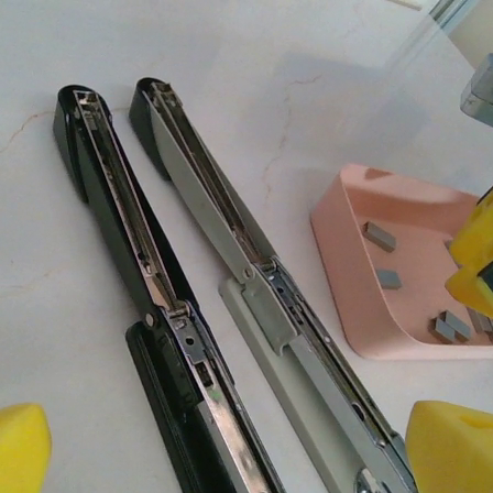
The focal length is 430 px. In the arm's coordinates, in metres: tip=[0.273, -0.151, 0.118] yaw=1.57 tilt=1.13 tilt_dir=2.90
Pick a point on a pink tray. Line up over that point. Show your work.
Pink tray: pixel (385, 321)
Going straight down, the gripper lands at: (110, 491)
Error right in the picture: about 0.129 m
Error up in the picture: about 0.085 m
Picture right, in the arm's axes = (cos(yaw), sin(yaw)) = (cos(1.57), sin(1.57)) = (0.001, 1.000)
Picture up, in the arm's axes = (-sin(yaw), cos(yaw)) = (-1.000, 0.001)
Move = error right * picture right + error up * picture up = 0.129 * (0.001, 1.000) + 0.085 * (-1.000, 0.001) = (-0.085, 0.129) m
Target = tip + move = (0.273, -0.151) + (-0.085, 0.129) = (0.188, -0.022) m
Length of the move = sqrt((-0.085)^2 + 0.129^2) = 0.154 m
Lined up before moving (within 0.02 m)? 0.154 >= 0.02, so no
